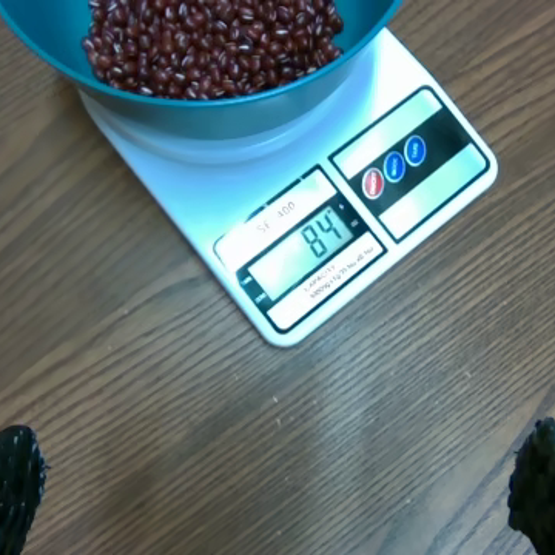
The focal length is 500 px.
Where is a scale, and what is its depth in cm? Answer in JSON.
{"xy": [304, 202], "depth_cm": 24.7}
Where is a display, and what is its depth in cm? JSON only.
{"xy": [321, 236], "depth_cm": 24.7}
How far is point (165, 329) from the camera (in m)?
0.254
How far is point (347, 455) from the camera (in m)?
0.245
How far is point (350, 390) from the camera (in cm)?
25.1
